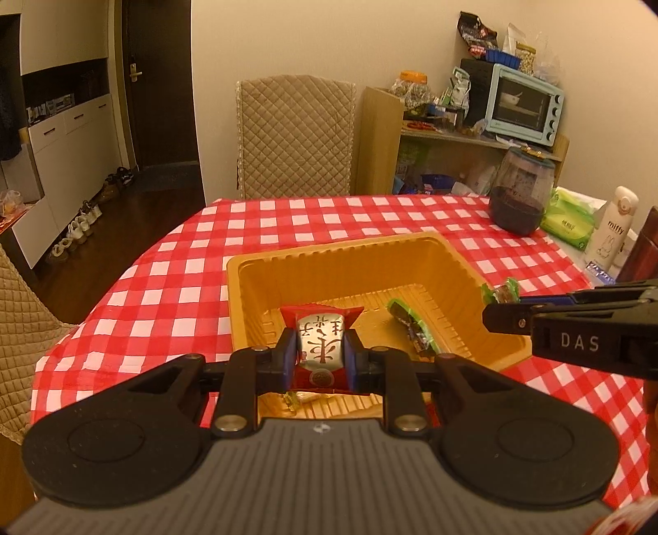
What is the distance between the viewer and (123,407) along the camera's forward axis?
57 mm

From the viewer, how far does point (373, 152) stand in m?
1.19

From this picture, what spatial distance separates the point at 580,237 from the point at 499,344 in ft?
1.56

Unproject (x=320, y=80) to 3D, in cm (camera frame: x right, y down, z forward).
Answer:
(-0.1, -64.2, 96.7)

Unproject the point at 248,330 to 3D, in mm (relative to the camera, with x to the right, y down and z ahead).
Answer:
(-66, 63, 268)

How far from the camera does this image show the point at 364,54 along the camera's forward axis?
1077 millimetres

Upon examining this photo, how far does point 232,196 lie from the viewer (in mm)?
1402

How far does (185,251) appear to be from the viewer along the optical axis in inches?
17.30

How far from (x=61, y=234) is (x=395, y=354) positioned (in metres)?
2.45

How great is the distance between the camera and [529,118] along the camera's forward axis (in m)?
1.03

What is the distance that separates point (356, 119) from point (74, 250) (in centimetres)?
199.3

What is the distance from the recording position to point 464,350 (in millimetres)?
317

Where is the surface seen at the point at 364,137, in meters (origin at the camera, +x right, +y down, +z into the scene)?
(0.189, -0.535, 1.260)

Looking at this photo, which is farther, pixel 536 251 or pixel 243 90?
pixel 243 90

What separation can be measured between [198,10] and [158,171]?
6.909 feet

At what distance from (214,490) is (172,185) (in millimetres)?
2818

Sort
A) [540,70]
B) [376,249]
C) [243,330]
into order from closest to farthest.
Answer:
[243,330] → [376,249] → [540,70]

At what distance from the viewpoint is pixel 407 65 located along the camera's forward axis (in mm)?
1114

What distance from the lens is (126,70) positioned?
6.810 feet

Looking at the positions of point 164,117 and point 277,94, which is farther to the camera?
point 164,117

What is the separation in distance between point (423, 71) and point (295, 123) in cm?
66.4

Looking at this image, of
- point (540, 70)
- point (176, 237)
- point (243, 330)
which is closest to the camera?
point (243, 330)

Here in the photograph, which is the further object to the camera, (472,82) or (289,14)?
(472,82)
